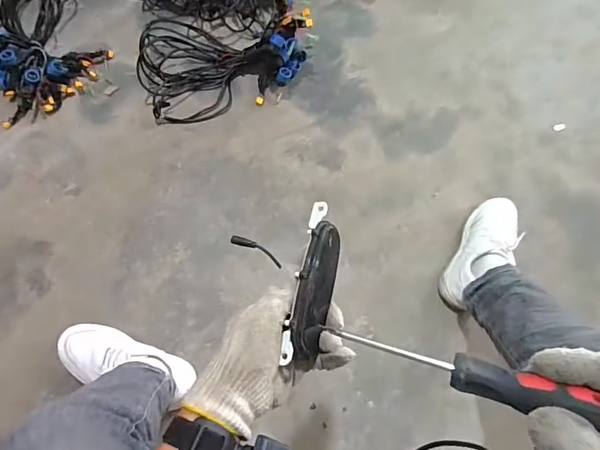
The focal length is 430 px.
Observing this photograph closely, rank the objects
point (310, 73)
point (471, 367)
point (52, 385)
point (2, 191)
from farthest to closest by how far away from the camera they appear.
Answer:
point (310, 73)
point (2, 191)
point (52, 385)
point (471, 367)

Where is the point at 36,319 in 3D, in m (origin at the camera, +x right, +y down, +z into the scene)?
(-0.526, 0.189, 0.825)

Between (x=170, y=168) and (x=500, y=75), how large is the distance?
84.1cm

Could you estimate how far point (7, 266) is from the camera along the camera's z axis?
2.791ft

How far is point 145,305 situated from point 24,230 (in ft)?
1.048

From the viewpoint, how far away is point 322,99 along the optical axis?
1.057 meters

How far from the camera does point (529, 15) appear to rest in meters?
1.182

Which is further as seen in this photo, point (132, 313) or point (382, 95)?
point (382, 95)

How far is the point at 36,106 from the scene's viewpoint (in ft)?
3.186

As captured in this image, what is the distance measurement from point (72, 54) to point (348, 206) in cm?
78.1

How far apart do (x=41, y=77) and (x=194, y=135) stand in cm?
40.3

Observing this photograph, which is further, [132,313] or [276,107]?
[276,107]

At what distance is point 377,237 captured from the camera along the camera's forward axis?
37.17 inches

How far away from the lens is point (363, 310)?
89.3 cm

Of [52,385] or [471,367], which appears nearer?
[471,367]

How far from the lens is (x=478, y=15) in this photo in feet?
3.902

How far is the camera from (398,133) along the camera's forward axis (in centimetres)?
104.9

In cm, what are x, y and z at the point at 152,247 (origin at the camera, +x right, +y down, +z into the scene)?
(-31.2, 4.7, 88.5)

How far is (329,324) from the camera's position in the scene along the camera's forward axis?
0.426 m

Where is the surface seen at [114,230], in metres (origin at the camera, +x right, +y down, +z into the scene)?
(-0.397, 0.011, 0.892)

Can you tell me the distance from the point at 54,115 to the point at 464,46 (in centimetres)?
106.8

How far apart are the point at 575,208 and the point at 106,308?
1.022 meters

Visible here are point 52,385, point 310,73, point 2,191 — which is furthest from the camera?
point 310,73
